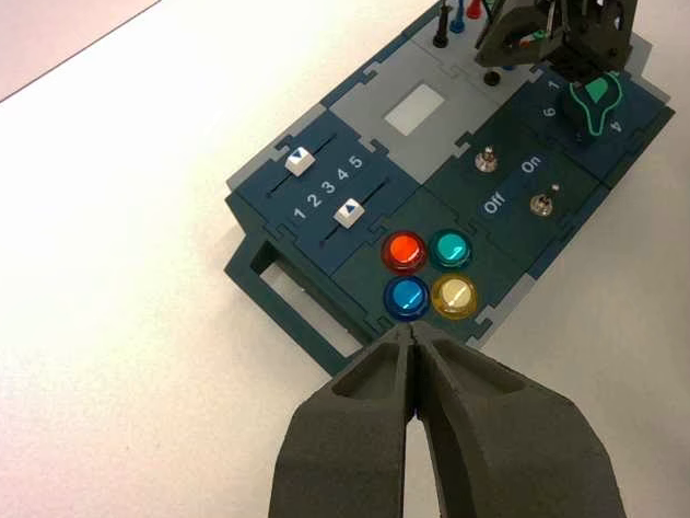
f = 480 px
(1) Please tell me the depth of the point at column 553, row 226 as seen from the camera. Use m.
Solution: From where the picture was taken, the point at column 553, row 226 is about 0.344 meters away.
(2) Need to know the nearer one: the point at column 27, row 372 or the point at column 350, row 265.
Solution: In this photo, of the point at column 27, row 372 and the point at column 350, row 265, the one closer to the camera is the point at column 350, row 265.
(3) Depth-wise, the point at column 30, row 487 or the point at column 51, row 242: which comes first?
Solution: Weighing the point at column 30, row 487 against the point at column 51, row 242 for camera distance, the nearer is the point at column 30, row 487.
(4) Kindly provide the distance between the point at column 94, row 382 and the point at column 30, row 487. Use m.
Solution: A string stretched from the point at column 94, row 382 to the point at column 30, row 487 would measure 0.085 meters.
